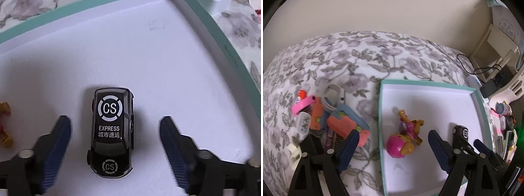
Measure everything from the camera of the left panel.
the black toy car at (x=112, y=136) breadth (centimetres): 3.0
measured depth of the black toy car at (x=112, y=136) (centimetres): 11.8
